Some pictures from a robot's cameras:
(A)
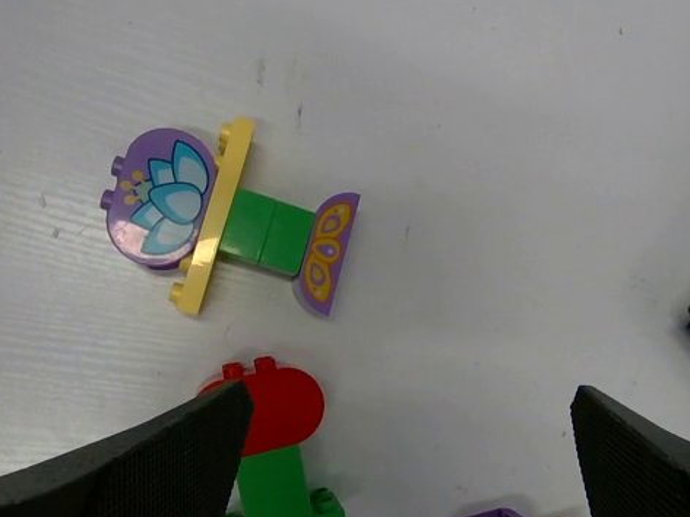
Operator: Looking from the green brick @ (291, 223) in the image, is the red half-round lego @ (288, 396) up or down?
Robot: down
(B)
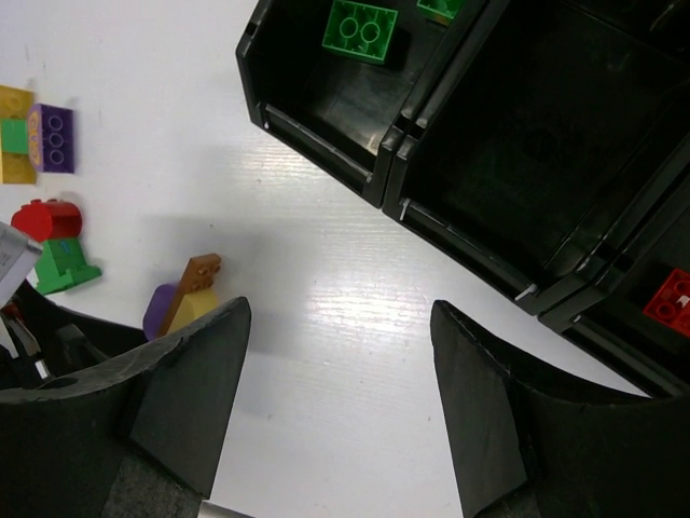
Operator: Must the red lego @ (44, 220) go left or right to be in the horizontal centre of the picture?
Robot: right
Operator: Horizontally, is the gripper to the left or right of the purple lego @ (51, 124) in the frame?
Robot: right
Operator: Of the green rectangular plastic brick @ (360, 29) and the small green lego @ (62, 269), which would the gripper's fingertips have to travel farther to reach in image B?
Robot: the small green lego
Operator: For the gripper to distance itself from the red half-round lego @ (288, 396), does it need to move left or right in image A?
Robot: right
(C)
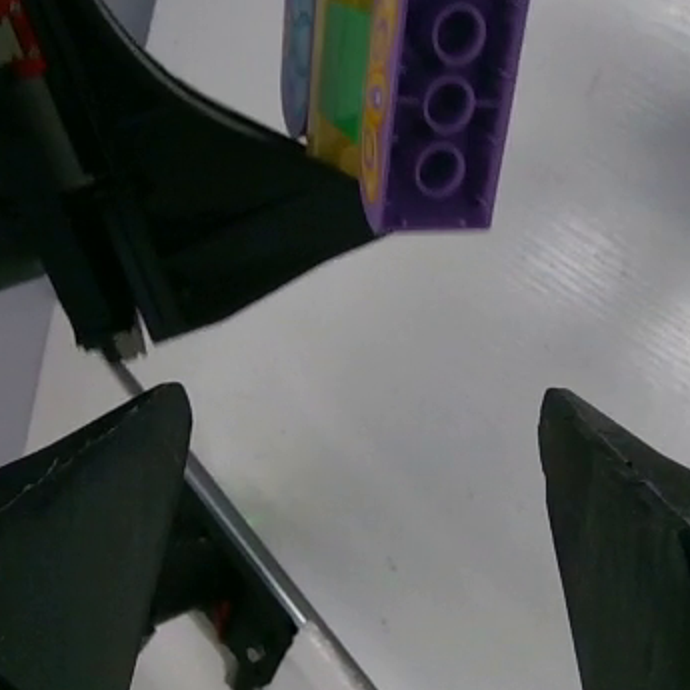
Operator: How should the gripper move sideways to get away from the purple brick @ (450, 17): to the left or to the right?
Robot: left
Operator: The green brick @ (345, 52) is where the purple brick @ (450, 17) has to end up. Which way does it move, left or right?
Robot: left
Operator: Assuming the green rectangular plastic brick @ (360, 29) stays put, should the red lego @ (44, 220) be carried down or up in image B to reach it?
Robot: up
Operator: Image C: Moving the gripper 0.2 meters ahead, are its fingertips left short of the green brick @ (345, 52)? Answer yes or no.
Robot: no
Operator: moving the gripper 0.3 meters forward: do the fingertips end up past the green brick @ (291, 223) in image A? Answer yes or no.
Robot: yes
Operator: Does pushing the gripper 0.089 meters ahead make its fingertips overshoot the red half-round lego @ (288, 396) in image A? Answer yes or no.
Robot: yes
